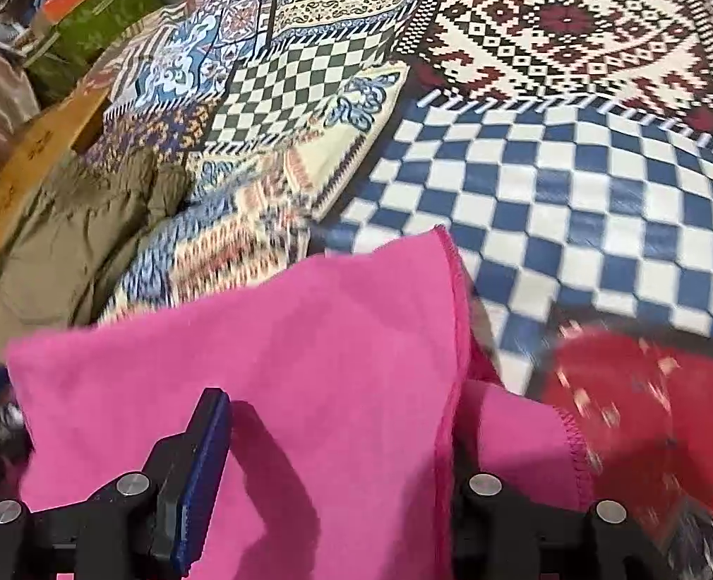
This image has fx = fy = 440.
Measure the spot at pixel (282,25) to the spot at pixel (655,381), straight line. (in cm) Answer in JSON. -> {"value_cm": 40.4}
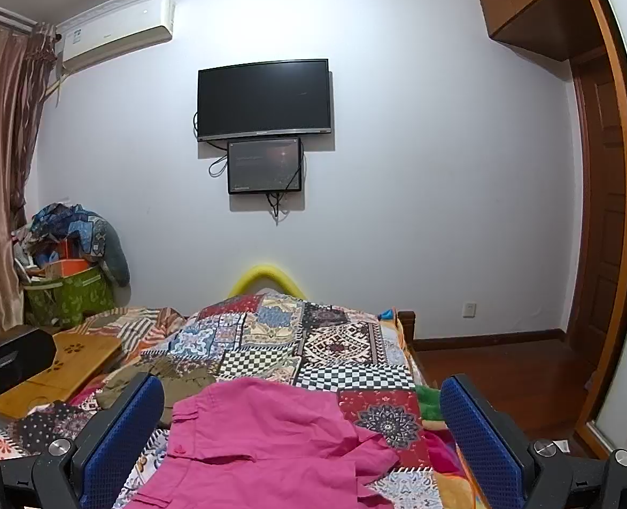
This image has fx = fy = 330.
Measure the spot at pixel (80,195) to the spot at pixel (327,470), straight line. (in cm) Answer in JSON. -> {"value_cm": 219.7}
